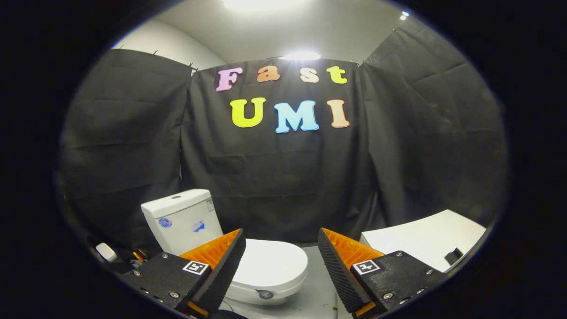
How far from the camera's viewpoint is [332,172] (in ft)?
3.962

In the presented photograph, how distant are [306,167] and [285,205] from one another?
39.6 cm

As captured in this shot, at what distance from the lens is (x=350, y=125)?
1.240 metres

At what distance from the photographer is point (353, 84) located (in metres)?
1.293

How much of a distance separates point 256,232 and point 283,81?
5.330ft

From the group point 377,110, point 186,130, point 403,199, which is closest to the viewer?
point 403,199

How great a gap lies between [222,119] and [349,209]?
1.452 metres

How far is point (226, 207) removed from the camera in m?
1.189

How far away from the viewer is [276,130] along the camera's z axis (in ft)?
4.179

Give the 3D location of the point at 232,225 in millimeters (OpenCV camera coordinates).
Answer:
(-448, 657, 1170)

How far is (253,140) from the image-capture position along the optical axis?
1270 millimetres

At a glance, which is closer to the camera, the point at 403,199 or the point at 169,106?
the point at 403,199

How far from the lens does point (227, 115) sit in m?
1.294

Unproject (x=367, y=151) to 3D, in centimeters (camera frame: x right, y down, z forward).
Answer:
(70.2, -8.2, 114.9)

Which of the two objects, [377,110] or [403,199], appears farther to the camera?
[377,110]

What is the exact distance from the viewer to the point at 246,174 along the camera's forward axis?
1.228 meters

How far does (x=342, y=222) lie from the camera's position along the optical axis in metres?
1.171

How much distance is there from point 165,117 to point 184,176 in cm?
65.6

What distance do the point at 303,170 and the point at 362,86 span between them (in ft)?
3.742

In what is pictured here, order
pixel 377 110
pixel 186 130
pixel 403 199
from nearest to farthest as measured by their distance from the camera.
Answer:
pixel 403 199 < pixel 377 110 < pixel 186 130

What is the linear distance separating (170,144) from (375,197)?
69.97 inches

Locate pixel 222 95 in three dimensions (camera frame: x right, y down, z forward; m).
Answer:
(-0.606, -0.729, 1.321)

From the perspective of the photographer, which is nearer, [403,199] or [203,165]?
[403,199]
